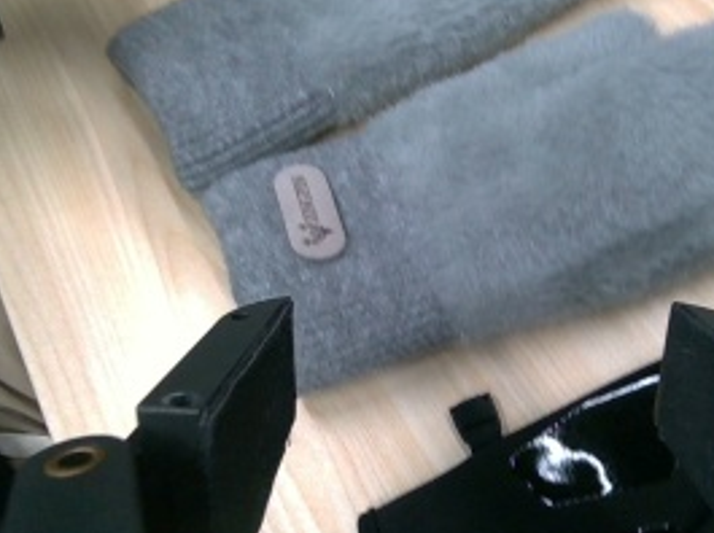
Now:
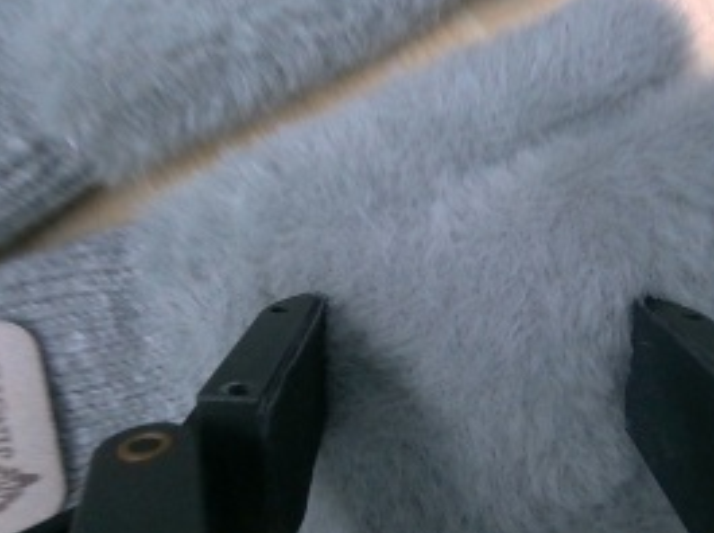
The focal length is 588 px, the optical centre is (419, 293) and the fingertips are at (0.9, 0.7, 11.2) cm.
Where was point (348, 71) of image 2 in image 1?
[475, 56]
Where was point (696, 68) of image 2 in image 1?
[660, 33]
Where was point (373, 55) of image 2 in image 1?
[487, 49]
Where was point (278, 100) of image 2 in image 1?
[437, 71]
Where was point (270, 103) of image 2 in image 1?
[433, 73]
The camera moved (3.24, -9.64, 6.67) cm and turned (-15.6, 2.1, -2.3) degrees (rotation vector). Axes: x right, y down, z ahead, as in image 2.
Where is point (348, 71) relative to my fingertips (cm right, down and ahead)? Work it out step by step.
Match in image 1: (475, 56)
Lens distortion: small
Without the rotation = (475, 56) rotated by (15.6, -2.1, 2.3) degrees = (475, -155)
Disparity in y = -155 - 71 = -226 px
Pixels from centre = -155 - 293 = -448 px
Depth = (focal length * move down - pixels from centre * move ahead) / disparity = (588 * (-9.64) - (-448) * 6.67) / (-226) = (-5668.32 - (-2988.16)) / (-226) = -2680.16 / (-226) = 11.9 cm
Right of the camera = (x - centre x) * depth / focal length = (348 - 419) * 11.9 / 588 = -1.4 cm
Down from the camera = (y - centre y) * depth / focal length = (71 - 293) * 11.9 / 588 = -4.5 cm
From the fingertips = (right, down, depth) - fingertips = (-1.4, -4.5, 11.9) - (0.9, 0.7, 11.2) = (-2.3, -5.2, 0.7) cm
Would the fingertips close on that exact spot? no
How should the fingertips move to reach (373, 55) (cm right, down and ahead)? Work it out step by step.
Match in image 1: (487, 49)
Lens distortion: small
Without the rotation = (487, 49) rotated by (15.6, -2.1, 2.3) degrees = (490, -164)
Disparity in y = -164 - 55 = -219 px
Pixels from centre = -164 - 293 = -457 px
Depth = (focal length * move down - pixels from centre * move ahead) / disparity = (588 * (-9.64) - (-457) * 6.67) / (-219) = (-5668.32 - (-3048.19)) / (-219) = -2620.13 / (-219) = 12.0 cm
Right of the camera = (x - centre x) * depth / focal length = (373 - 419) * 12.0 / 588 = -0.9 cm
Down from the camera = (y - centre y) * depth / focal length = (55 - 293) * 12.0 / 588 = -4.9 cm
From the fingertips = (right, down, depth) - fingertips = (-0.9, -4.9, 12.0) - (0.9, 0.7, 11.2) = (-1.8, -5.6, 0.8) cm
Would the fingertips close on that exact spot? no
